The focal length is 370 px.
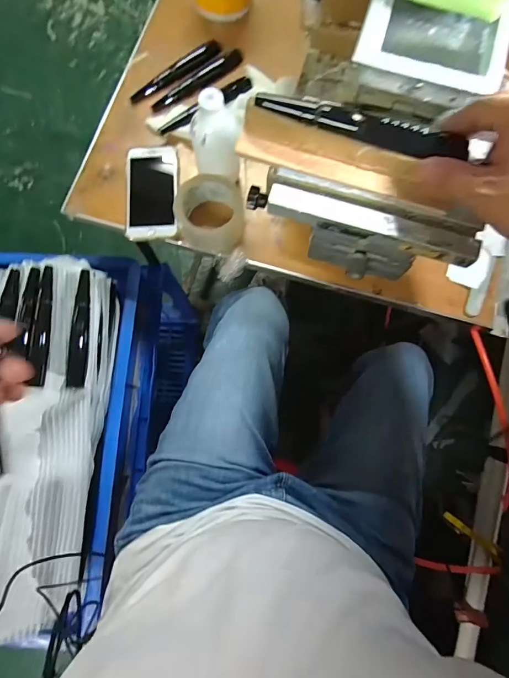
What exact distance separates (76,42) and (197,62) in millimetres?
1283

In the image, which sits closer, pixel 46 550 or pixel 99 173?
pixel 46 550

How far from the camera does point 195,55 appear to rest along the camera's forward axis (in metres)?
0.629

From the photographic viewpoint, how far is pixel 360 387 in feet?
2.066

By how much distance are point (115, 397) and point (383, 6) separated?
59.3 centimetres

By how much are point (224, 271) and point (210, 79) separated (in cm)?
34.3

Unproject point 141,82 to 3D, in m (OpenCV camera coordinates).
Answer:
(-0.188, -0.425, 0.614)

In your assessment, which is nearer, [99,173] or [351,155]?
[351,155]

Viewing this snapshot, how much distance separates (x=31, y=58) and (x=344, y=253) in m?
1.831

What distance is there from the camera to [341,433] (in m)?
0.611

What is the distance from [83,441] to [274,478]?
0.285 metres

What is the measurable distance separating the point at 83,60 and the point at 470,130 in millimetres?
1675

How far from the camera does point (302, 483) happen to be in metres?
0.540

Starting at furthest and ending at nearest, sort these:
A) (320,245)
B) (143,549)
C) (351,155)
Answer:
1. (143,549)
2. (320,245)
3. (351,155)

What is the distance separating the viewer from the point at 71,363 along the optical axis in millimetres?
544

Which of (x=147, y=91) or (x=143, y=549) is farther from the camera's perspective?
(x=147, y=91)

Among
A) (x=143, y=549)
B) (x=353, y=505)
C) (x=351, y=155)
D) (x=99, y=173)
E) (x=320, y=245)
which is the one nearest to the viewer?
(x=351, y=155)

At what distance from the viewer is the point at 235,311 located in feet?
1.788

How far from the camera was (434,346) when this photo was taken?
1.180 meters

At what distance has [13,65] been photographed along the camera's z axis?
151.8cm

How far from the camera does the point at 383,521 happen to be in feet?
1.705

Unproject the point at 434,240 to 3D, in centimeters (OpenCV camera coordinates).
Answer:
(15.8, -8.6, 32.3)

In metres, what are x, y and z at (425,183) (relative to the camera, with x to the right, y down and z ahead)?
(0.143, -0.130, 0.309)
